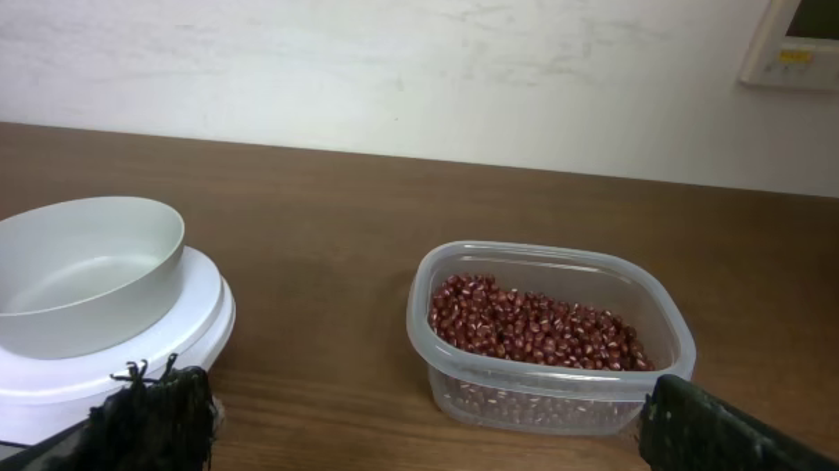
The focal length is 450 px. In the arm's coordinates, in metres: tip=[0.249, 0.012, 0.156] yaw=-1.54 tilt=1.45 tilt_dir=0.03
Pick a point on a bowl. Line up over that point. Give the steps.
Bowl: at (88, 251)
Spot straight below the gripper: below the picture
Gap right in the picture ≈ -0.238 m
Gap up in the picture ≈ 0.194 m
Picture right, in the arm's axes = (cos(yaw), sin(yaw)) = (cos(-1.54), sin(-1.54)) = (0.031, -1.000)
Picture up, in the arm's axes = (-sin(yaw), cos(yaw)) = (1.000, 0.031)
Move = gap right × picture right + gap up × picture up = -0.238 × (0.031, -1.000) + 0.194 × (1.000, 0.031) = (0.187, 0.244) m
New position = tip + move = (0.249, 0.012) + (0.187, 0.244) = (0.436, 0.256) m
Length of the move = √(0.187² + 0.244²) = 0.307 m
Lined up before the move (within 0.02 m)? 0.307 ≥ 0.02, so no
